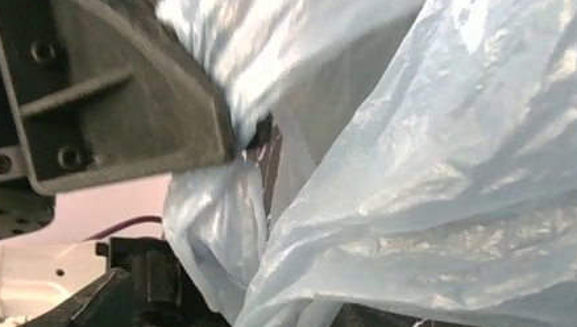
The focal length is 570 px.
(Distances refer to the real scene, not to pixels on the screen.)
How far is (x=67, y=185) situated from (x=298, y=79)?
0.266 feet

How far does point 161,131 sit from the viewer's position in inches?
4.74

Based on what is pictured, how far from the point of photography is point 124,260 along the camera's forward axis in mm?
476

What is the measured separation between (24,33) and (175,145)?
0.223ft

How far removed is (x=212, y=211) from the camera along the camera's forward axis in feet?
0.396

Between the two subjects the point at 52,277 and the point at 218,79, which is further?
the point at 52,277

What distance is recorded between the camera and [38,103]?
0.149m

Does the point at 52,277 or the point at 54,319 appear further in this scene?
the point at 52,277

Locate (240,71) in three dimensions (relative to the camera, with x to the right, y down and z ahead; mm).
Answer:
(-9, -17, 107)

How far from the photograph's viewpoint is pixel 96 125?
0.149 m

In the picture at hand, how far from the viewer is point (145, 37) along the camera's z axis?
11.7cm

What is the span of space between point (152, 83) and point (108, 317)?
5.2 cm

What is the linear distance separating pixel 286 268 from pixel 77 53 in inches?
3.33

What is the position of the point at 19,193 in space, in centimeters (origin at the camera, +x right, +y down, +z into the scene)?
(-12.9, 1.4, 26.3)

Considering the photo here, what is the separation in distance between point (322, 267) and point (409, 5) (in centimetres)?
4.8

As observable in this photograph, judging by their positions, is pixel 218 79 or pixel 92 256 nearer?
pixel 218 79

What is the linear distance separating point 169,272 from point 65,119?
348 mm

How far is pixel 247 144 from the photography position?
11.0 cm

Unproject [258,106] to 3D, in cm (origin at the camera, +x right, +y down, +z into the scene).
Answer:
(-0.6, -1.0, 10.5)

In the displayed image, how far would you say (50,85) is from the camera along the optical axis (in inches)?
6.11

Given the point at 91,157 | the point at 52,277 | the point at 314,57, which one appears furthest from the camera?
the point at 52,277

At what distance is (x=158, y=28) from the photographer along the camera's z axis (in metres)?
0.120

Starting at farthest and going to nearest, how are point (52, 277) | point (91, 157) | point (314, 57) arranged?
1. point (52, 277)
2. point (91, 157)
3. point (314, 57)
